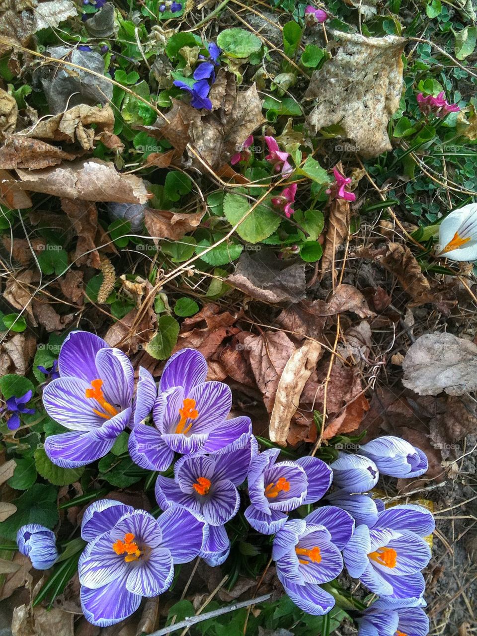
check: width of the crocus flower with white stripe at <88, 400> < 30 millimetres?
no
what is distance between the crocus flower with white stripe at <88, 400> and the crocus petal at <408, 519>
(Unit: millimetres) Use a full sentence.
Taking depth into account, the crocus flower with white stripe at <88, 400> and the crocus petal at <408, 519> are 165 millimetres apart.
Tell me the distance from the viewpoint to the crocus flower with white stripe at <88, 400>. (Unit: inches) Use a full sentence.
The distance between the lens and the crocus flower with white stripe at <88, 400> is 11 inches.
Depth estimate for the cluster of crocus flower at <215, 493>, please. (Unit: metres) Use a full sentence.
The camera is separated from the cluster of crocus flower at <215, 493> by 0.28 metres.
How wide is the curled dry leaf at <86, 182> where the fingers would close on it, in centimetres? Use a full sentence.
For the curled dry leaf at <86, 182>, the width is 2 centimetres.
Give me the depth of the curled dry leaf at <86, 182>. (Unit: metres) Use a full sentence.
The depth of the curled dry leaf at <86, 182> is 0.30 metres.
